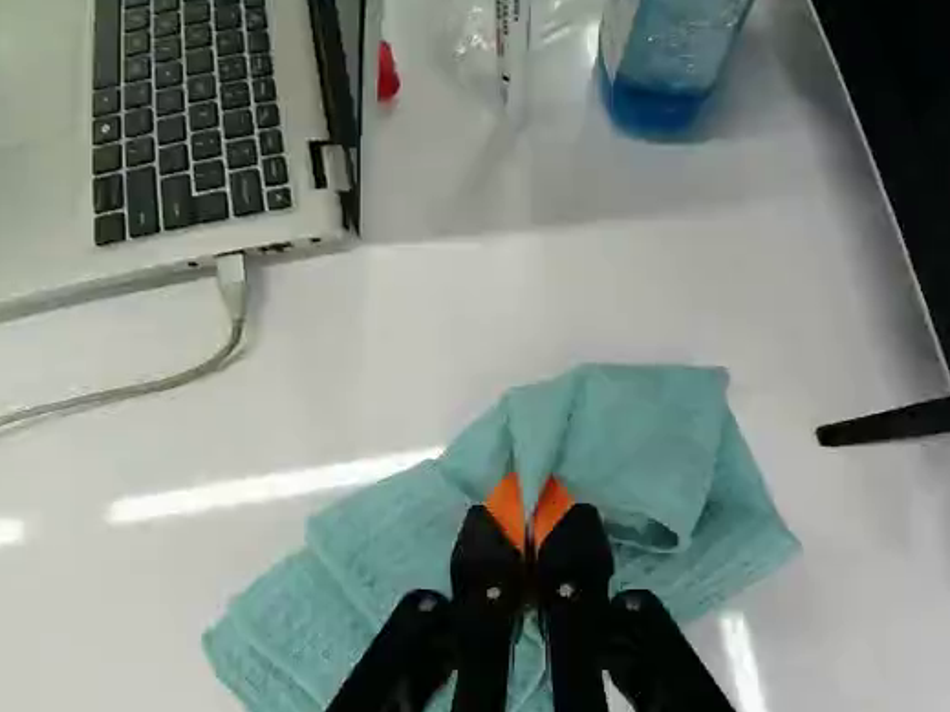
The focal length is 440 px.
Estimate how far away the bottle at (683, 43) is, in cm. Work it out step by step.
Actual size ≈ 7.1 cm
Edge pixels: (600, 21), (729, 56)
Size in the image = √((729 − 600)² + (56 − 21)²) = 134 px
Distance from the camera = focal length × actual size / size in the image = 440 × 7.1 / 134 = 23.3 cm
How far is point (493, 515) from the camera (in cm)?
13.9
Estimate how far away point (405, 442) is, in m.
0.22
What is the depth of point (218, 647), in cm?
19.4
